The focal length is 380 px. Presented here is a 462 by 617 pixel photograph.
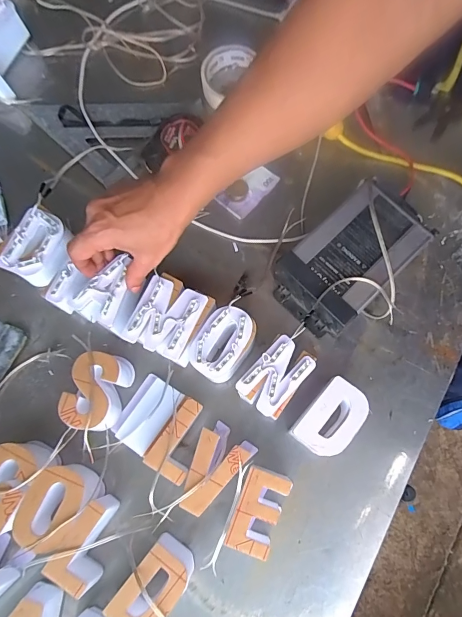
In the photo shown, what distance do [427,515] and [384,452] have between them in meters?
0.911

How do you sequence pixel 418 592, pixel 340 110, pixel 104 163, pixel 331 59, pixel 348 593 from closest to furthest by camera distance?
pixel 331 59 < pixel 340 110 < pixel 348 593 < pixel 104 163 < pixel 418 592

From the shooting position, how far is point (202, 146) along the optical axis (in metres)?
0.357

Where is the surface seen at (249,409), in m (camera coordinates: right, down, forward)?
(0.024, 0.129, 0.458)

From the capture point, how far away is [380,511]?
0.388m

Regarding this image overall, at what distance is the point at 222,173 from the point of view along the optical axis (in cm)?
36.7

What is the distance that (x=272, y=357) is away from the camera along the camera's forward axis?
41.3 cm

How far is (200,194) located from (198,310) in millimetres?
124

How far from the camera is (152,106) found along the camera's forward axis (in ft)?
1.924

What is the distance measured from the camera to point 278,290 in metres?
0.490

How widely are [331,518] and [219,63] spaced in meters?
0.630

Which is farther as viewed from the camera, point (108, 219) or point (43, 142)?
point (43, 142)

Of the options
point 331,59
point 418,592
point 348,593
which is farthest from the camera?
point 418,592

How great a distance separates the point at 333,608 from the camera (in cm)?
36.4

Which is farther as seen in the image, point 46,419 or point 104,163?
point 104,163

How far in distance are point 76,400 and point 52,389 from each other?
0.070 m

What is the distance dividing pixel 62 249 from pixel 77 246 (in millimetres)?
107

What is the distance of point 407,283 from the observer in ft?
1.590

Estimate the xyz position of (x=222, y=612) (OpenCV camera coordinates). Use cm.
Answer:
(-1.1, 33.4, 36.7)

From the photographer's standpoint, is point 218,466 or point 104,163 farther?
point 104,163

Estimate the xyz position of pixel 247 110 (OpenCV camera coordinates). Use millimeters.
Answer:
(16, -157, 338)

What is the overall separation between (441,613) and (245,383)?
1.176 metres

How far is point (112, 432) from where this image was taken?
1.431 feet
